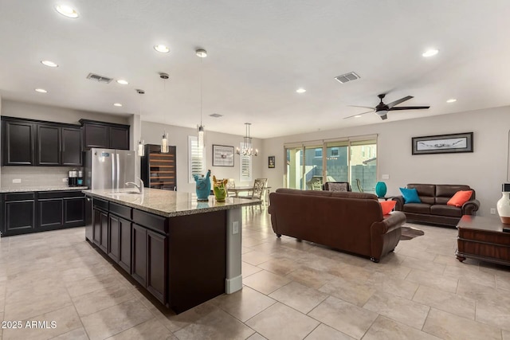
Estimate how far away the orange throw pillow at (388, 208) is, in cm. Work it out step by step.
Endpoints: (379, 202), (396, 202)
Physical size ~ 25.0 cm
Apparent size = 396 - 379 = 17 px
Focal length ~ 250 px
Depth = focal length * physical size / apparent size = 250 * 25.0 / 17 = 367.6 cm
